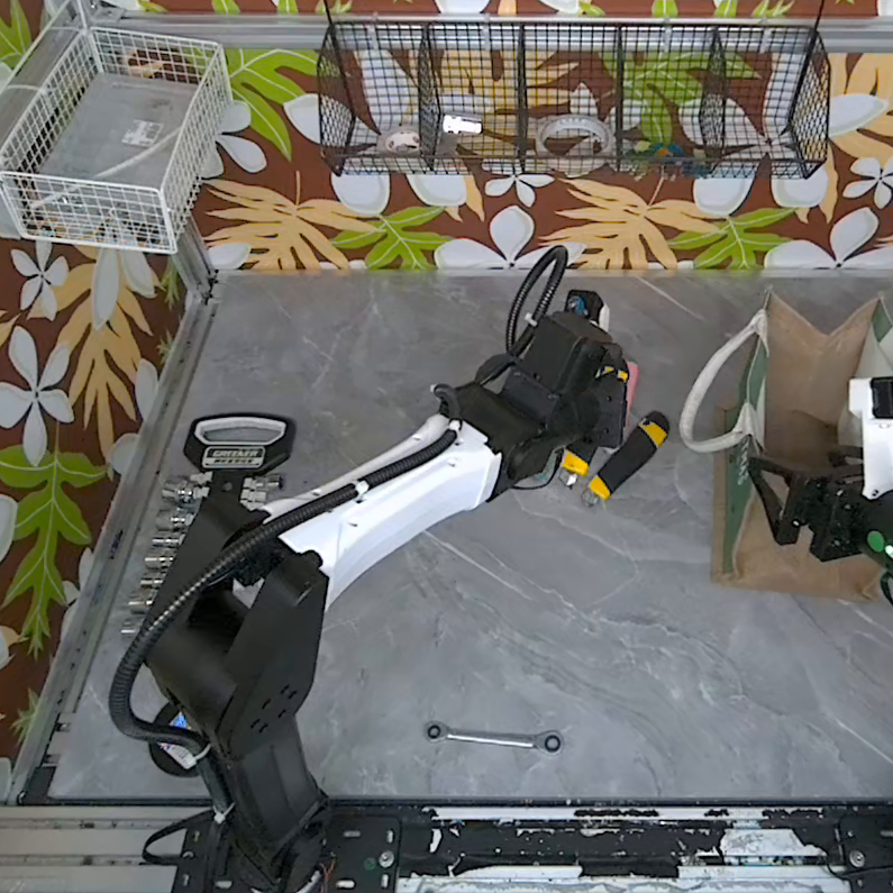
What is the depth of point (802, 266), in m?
1.269
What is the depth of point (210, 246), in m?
1.229
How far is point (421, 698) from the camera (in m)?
0.852
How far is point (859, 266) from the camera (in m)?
1.235
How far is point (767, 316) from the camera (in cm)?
88.0
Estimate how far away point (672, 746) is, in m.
0.822
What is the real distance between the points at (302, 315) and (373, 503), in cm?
71.5
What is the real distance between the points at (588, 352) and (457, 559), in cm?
38.2
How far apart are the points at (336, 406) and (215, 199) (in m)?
0.346
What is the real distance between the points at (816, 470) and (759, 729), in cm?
36.3
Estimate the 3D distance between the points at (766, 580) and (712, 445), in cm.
18.6
